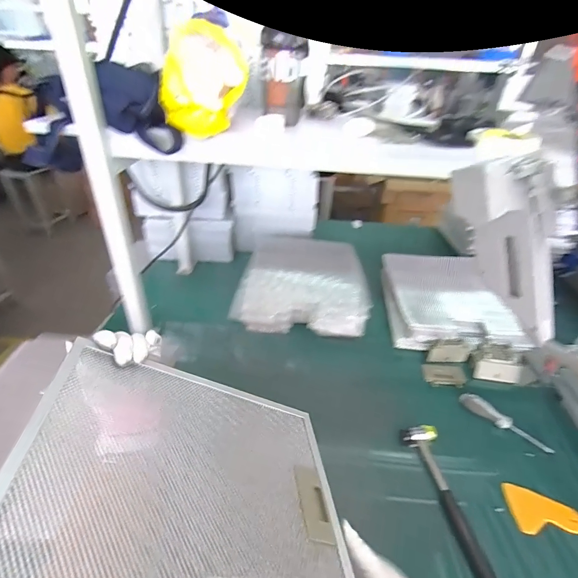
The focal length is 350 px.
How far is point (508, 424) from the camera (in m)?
0.65
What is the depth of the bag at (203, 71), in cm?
52.4
